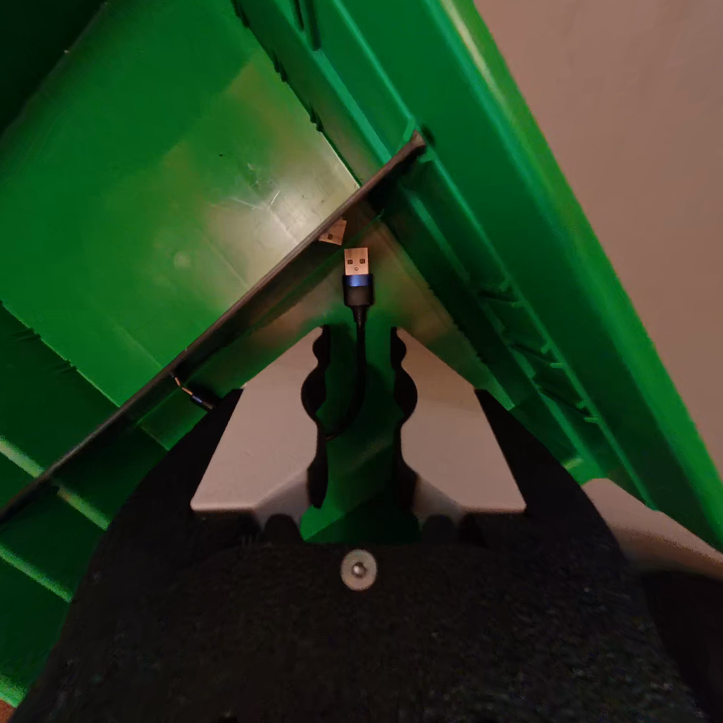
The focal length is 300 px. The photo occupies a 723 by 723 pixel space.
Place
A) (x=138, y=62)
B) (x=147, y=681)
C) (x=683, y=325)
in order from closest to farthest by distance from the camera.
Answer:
(x=147, y=681)
(x=138, y=62)
(x=683, y=325)

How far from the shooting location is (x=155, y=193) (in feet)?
0.476

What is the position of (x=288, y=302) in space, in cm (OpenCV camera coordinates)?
(-3.9, -3.1, 16.2)

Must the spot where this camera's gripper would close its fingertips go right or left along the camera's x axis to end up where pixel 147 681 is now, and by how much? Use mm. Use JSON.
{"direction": "left", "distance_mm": 28}

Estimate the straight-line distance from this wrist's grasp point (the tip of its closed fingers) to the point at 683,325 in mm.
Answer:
174

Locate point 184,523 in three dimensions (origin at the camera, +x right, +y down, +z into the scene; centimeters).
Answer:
(-3.5, 3.2, 6.0)

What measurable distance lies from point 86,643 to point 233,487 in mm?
29

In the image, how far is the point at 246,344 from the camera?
16.8cm

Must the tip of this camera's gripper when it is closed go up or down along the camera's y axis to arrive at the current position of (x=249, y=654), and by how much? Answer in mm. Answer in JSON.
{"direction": "down", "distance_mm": 54}

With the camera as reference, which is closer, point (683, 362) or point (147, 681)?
point (147, 681)

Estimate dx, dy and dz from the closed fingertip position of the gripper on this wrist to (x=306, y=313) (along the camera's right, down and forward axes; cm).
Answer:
(-3.0, -1.2, 1.1)

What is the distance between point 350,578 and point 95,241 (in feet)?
0.628

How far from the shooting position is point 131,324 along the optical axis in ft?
0.537

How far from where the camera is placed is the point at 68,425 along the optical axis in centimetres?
15.2

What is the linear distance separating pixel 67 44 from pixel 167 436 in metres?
0.187

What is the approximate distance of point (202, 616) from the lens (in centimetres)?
4.5

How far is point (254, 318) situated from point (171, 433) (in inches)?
3.68

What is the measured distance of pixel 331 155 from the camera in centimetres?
14.1

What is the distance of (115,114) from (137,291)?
78mm

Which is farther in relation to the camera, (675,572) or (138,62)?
(675,572)

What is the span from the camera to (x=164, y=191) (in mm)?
145

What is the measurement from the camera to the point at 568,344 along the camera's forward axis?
8.2cm

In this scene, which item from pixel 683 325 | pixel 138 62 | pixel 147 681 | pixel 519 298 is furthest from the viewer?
pixel 683 325

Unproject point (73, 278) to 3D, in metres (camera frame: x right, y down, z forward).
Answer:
(-0.149, -0.043, 0.157)

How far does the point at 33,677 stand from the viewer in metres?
0.104

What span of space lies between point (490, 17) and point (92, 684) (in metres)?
0.222

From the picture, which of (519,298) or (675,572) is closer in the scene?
(519,298)
